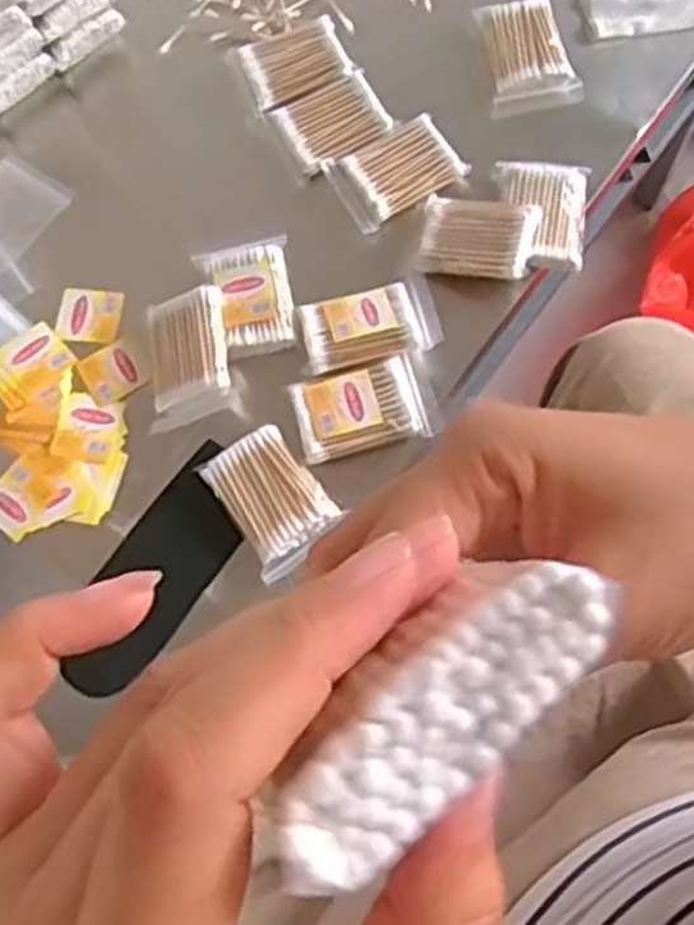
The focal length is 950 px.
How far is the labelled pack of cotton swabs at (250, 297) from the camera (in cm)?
64.8
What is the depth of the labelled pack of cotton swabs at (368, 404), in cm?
61.7
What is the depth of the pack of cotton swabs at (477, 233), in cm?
64.6
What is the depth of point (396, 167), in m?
0.671
